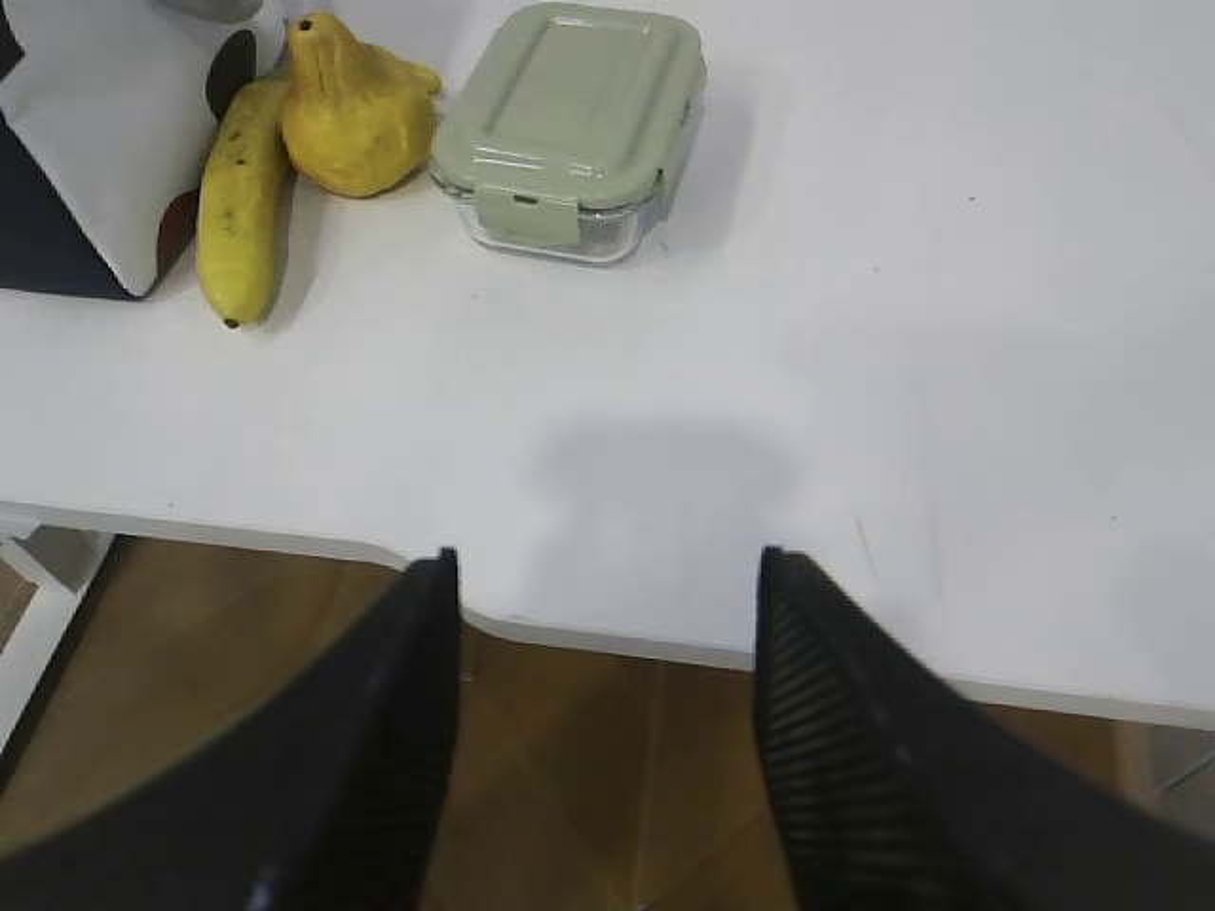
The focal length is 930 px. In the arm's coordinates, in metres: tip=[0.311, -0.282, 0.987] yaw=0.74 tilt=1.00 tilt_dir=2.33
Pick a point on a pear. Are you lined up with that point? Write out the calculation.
Pear: at (355, 130)
Spot straight below the gripper: (608, 858)
Error right in the image ≈ -0.113 m
Error up in the image ≈ 0.309 m
Image right, in the arm's axes = (cos(yaw), sin(yaw)) = (cos(0.74), sin(0.74)) = (0.738, 0.674)
Image up, in the arm's axes = (-sin(yaw), cos(yaw)) = (-0.674, 0.738)
Move = error right × image right + error up × image up = -0.113 × (0.738, 0.674) + 0.309 × (-0.674, 0.738) = (-0.292, 0.152) m
Target = tip + move = (0.311, -0.282) + (-0.292, 0.152) = (0.019, -0.130) m
Length of the move = √((-0.292)² + 0.152²) = 0.329 m
Lined up (within 0.02 m)? 0.329 ≥ 0.02, so no
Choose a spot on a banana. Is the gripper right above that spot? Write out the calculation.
Banana: at (243, 217)
Spot straight below the gripper: (608, 858)
Error right in the image ≈ -0.159 m
Error up in the image ≈ 0.263 m
Image right, in the arm's axes = (cos(yaw), sin(yaw)) = (cos(0.74), sin(0.74)) = (0.738, 0.674)
Image up, in the arm's axes = (-sin(yaw), cos(yaw)) = (-0.674, 0.738)
Move = error right × image right + error up × image up = -0.159 × (0.738, 0.674) + 0.263 × (-0.674, 0.738) = (-0.295, 0.087) m
Target = tip + move = (0.311, -0.282) + (-0.295, 0.087) = (0.016, -0.195) m
Length of the move = √((-0.295)² + 0.087²) = 0.308 m
Lined up (within 0.02 m)? 0.308 ≥ 0.02, so no
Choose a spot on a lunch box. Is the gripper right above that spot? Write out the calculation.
Lunch box: at (572, 124)
Spot straight below the gripper: (608, 858)
Error right in the image ≈ -0.012 m
Error up in the image ≈ 0.287 m
Image right, in the arm's axes = (cos(yaw), sin(yaw)) = (cos(0.74), sin(0.74)) = (0.738, 0.674)
Image up, in the arm's axes = (-sin(yaw), cos(yaw)) = (-0.674, 0.738)
Move = error right × image right + error up × image up = -0.012 × (0.738, 0.674) + 0.287 × (-0.674, 0.738) = (-0.202, 0.204) m
Target = tip + move = (0.311, -0.282) + (-0.202, 0.204) = (0.109, -0.078) m
Length of the move = √((-0.202)² + 0.204²) = 0.287 m
Lined up (within 0.02 m)? 0.287 ≥ 0.02, so no
